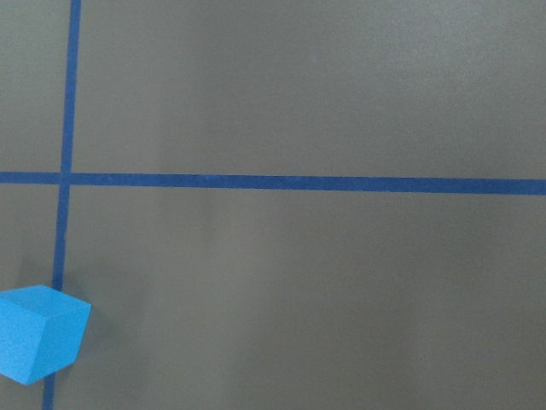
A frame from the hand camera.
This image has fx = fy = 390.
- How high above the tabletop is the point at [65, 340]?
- Its height is 0.021m.
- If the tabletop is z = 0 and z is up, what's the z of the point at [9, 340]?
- Its height is 0.050m.
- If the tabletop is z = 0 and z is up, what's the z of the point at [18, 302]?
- It's 0.045m up.
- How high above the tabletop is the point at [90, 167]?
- It's 0.000m up.
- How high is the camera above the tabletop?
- The camera is at 0.282m.
